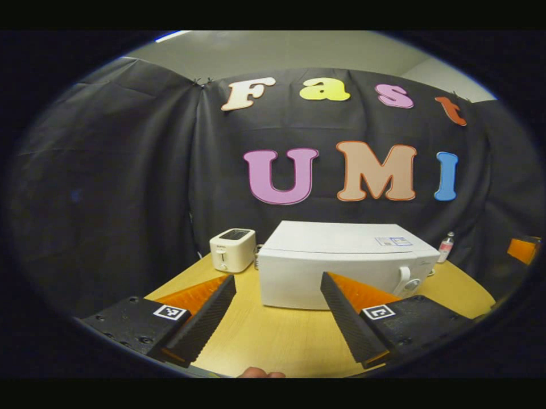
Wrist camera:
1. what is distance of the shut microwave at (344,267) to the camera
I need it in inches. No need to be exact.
13 inches
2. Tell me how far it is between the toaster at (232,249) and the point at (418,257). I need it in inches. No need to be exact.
21 inches
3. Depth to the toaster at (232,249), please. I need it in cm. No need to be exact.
57 centimetres
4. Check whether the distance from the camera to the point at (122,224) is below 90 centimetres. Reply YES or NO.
YES
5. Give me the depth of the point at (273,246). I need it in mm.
403 millimetres
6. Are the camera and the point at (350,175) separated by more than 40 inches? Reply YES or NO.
NO
